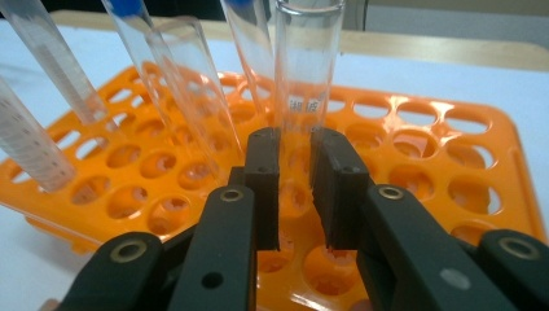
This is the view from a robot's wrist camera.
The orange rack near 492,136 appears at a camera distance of 5.0 inches.
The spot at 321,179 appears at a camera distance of 3.4 inches.
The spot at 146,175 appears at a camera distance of 5.3 inches.
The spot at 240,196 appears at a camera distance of 2.8 inches.
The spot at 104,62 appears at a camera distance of 13.1 inches.
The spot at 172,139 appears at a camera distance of 5.8 inches.
